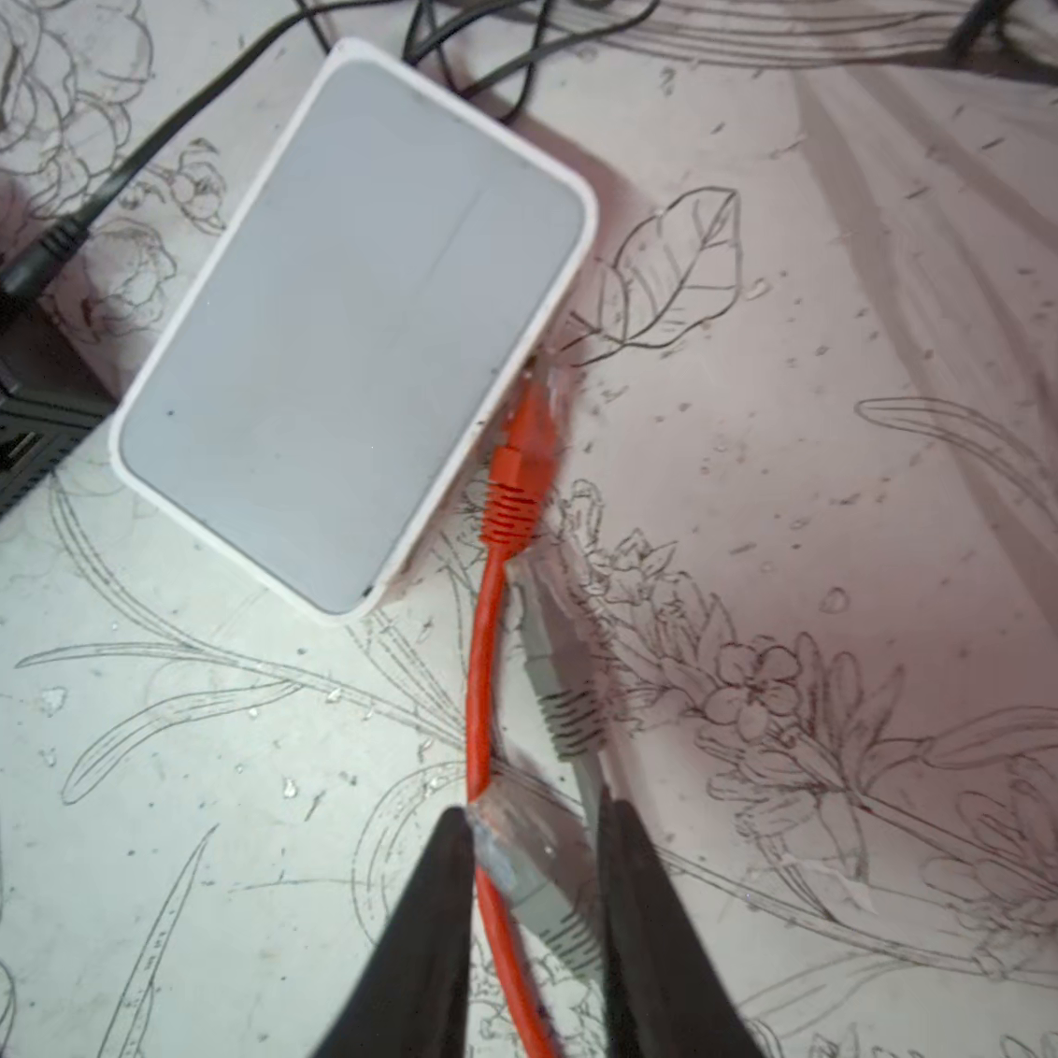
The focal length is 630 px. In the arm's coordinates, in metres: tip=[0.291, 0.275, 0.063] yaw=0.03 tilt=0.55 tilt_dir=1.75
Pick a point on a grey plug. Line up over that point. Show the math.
Grey plug: pixel (533, 860)
Spot straight below the gripper: (546, 735)
Error right in the image ≈ -0.003 m
Error up in the image ≈ -0.024 m
Image right, in the arm's axes = (cos(yaw), sin(yaw)) = (cos(0.03), sin(0.03)) = (1.000, 0.030)
Image up, in the arm's axes = (-sin(yaw), cos(yaw)) = (-0.030, 1.000)
Move = error right * image right + error up * image up = -0.003 * (1.000, 0.030) + (-0.024) * (-0.030, 1.000) = (-0.002, -0.024) m
Target = tip + move = (0.291, 0.275) + (-0.002, -0.024) = (0.289, 0.251) m
Distance to move = sqrt((-0.002)^2 + (-0.024)^2) = 0.024 m
Already lined up (within 0.02 m)? 0.024 >= 0.02, so no
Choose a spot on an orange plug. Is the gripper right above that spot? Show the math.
Orange plug: pixel (514, 491)
Spot straight below the gripper: (546, 735)
Error right in the image ≈ -0.006 m
Error up in the image ≈ 0.052 m
Image right, in the arm's axes = (cos(yaw), sin(yaw)) = (cos(0.03), sin(0.03)) = (1.000, 0.030)
Image up, in the arm's axes = (-sin(yaw), cos(yaw)) = (-0.030, 1.000)
Move = error right * image right + error up * image up = -0.006 * (1.000, 0.030) + 0.052 * (-0.030, 1.000) = (-0.008, 0.052) m
Target = tip + move = (0.291, 0.275) + (-0.008, 0.052) = (0.283, 0.327) m
Distance to move = sqrt((-0.008)^2 + 0.052^2) = 0.053 m
Lined up (within 0.02 m)? 0.053 >= 0.02, so no
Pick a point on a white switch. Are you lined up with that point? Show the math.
White switch: pixel (352, 335)
Spot straight below the gripper: (546, 735)
Error right in the image ≈ -0.040 m
Error up in the image ≈ 0.082 m
Image right, in the arm's axes = (cos(yaw), sin(yaw)) = (cos(0.03), sin(0.03)) = (1.000, 0.030)
Image up, in the arm's axes = (-sin(yaw), cos(yaw)) = (-0.030, 1.000)
Move = error right * image right + error up * image up = -0.040 * (1.000, 0.030) + 0.082 * (-0.030, 1.000) = (-0.042, 0.081) m
Target = tip + move = (0.291, 0.275) + (-0.042, 0.081) = (0.249, 0.356) m
Distance to move = sqrt((-0.042)^2 + 0.081^2) = 0.091 m
Lined up (within 0.02 m)? 0.091 >= 0.02, so no
